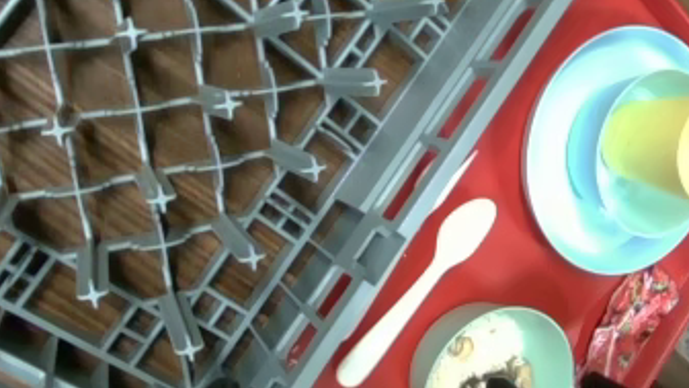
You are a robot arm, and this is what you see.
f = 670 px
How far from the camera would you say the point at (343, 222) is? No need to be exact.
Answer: Approx. 40 cm.
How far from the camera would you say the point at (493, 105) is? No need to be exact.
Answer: Approx. 35 cm.
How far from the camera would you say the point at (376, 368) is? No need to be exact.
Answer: Approx. 46 cm.
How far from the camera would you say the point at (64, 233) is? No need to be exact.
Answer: Approx. 37 cm.
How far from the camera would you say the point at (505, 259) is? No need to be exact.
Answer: Approx. 48 cm.
